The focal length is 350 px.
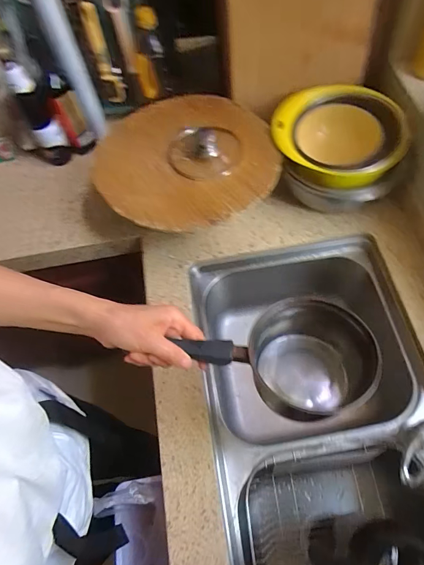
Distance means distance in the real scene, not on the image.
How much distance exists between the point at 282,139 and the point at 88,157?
503 millimetres

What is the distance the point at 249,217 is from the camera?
2.599 ft

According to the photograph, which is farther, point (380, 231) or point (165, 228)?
point (380, 231)

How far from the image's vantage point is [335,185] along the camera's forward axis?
70.1cm

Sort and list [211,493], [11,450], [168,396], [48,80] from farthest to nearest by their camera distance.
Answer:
1. [48,80]
2. [168,396]
3. [211,493]
4. [11,450]

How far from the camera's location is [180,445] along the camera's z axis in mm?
556

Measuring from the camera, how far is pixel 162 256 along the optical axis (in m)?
0.76

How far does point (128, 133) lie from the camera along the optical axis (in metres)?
0.80

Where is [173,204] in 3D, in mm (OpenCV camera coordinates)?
(-67, -139, 676)

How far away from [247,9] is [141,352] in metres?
0.77

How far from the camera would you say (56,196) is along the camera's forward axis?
0.88 m

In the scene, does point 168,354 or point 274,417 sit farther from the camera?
point 274,417

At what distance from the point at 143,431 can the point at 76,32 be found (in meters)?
0.96

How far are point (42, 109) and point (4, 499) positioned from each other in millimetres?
812

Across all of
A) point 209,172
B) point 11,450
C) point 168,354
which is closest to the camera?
point 11,450

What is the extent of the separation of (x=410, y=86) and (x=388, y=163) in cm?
21.5

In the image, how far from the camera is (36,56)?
0.87 meters

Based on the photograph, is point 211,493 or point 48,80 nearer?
point 211,493

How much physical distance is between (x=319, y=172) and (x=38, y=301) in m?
0.55

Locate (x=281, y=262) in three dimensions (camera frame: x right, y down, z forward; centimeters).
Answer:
(15.6, -3.7, 76.1)

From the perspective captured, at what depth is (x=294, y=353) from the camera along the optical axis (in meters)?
0.47

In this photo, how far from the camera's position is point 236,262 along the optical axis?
765mm

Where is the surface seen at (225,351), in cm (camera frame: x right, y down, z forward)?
(1.9, 8.6, 41.1)
